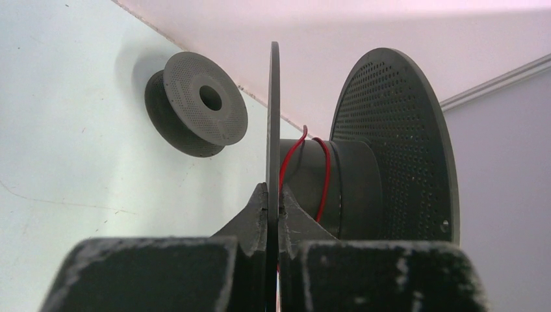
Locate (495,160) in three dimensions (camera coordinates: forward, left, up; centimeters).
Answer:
(78.7, -62.0, -1.3)

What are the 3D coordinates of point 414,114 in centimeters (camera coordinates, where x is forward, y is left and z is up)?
(12.6, -6.2, 1.9)

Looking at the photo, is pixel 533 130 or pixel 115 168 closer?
pixel 115 168

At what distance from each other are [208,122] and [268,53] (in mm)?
284

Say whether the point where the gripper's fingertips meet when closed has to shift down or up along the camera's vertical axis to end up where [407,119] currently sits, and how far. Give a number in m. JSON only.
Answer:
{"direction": "up", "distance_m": 0.036}

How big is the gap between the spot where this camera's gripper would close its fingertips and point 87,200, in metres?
0.334

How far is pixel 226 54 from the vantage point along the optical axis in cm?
68.0

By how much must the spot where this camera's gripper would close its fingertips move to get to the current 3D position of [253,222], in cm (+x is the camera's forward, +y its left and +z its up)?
(-5.8, 0.6, -0.3)

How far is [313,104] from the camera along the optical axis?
0.875 meters

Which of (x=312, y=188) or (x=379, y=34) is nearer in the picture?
(x=312, y=188)

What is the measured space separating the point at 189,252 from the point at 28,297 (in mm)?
384

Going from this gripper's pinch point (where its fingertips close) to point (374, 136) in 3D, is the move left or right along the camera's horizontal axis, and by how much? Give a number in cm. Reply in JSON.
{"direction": "right", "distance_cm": 5.7}

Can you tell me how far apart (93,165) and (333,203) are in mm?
372

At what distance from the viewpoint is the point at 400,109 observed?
0.448ft

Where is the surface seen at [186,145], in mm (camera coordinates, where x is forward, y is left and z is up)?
(523, 171, 20)

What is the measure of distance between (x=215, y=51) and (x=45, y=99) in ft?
1.255

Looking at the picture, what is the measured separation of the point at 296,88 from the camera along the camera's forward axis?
2.638 feet

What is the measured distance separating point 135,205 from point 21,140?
0.514 feet

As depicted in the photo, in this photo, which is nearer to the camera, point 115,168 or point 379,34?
point 115,168

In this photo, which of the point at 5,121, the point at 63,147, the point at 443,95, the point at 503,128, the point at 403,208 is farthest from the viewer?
the point at 443,95

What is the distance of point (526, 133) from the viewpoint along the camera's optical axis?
75.9 centimetres

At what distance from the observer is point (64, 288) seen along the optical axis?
0.031m

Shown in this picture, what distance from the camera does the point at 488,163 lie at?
2.612ft

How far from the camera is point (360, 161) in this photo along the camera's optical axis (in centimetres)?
16.1

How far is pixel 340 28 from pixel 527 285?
0.756 meters

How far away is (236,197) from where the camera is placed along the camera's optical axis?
0.586m

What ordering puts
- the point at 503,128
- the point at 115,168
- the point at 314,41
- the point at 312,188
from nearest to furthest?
the point at 312,188 < the point at 115,168 < the point at 314,41 < the point at 503,128
